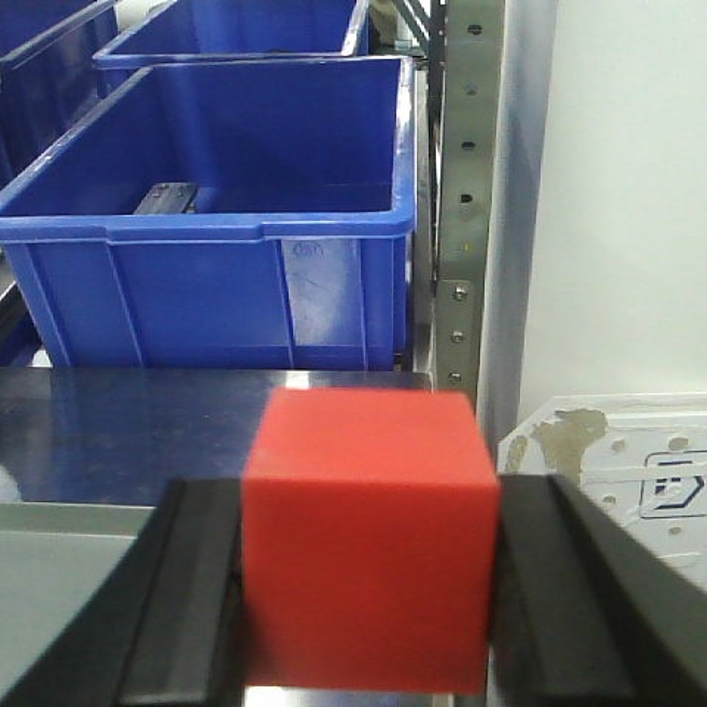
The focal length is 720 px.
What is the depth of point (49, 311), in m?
0.611
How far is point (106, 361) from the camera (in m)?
0.640
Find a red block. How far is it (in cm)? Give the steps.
Location: (373, 489)
Endpoints: (243, 535), (493, 543)
Span in the image = √((493 - 243)² + (543 - 535)²) = 250 px
True span ≈ 3.2 cm
Distance = focal length × true span / span in the image = 720 × 3.2 / 250 = 9.2 cm
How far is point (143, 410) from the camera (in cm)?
57.2
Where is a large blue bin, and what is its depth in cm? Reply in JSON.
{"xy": [285, 271], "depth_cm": 57.3}
